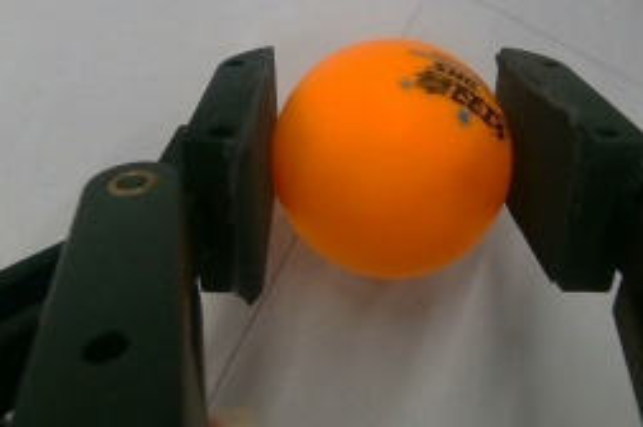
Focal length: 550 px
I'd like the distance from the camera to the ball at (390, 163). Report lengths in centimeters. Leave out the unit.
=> 8.2
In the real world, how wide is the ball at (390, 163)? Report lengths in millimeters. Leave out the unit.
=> 39
